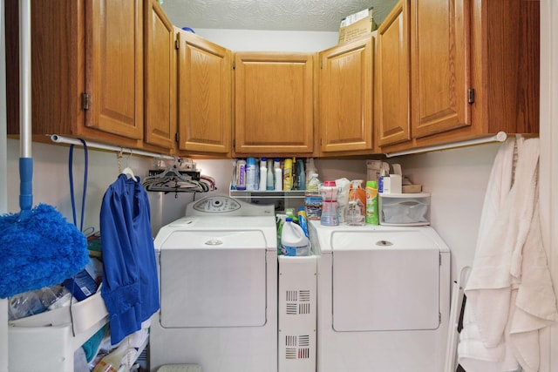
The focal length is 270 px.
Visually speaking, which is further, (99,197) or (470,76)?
(99,197)

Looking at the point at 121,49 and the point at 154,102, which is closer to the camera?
the point at 121,49

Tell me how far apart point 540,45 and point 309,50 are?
68.3 inches

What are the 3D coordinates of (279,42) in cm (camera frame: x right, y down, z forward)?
(0, -127, 240)

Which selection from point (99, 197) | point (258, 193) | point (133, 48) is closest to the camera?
point (133, 48)

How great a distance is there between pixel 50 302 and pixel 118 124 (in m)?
0.68

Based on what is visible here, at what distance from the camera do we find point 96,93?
95 cm

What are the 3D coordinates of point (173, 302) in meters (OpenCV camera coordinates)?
(-0.59, 0.66, 1.53)

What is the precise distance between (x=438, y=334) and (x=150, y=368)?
64.0 inches

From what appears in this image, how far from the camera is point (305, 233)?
1.87 metres

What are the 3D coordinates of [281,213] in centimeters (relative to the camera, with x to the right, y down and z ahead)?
(2, 24, 230)

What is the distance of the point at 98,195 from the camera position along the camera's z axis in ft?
4.84

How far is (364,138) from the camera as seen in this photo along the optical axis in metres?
1.88

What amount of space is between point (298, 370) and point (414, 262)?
2.99ft

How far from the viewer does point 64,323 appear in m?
0.85

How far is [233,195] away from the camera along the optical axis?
2348 mm

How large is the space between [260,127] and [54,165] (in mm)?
1242

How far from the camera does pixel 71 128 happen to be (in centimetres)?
90

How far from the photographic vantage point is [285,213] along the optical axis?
7.55ft

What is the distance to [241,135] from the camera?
79.7 inches

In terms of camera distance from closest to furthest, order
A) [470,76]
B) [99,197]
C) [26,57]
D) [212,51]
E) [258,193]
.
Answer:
[26,57]
[470,76]
[99,197]
[212,51]
[258,193]

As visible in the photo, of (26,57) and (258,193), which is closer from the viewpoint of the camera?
(26,57)

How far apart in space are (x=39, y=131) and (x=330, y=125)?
163 cm
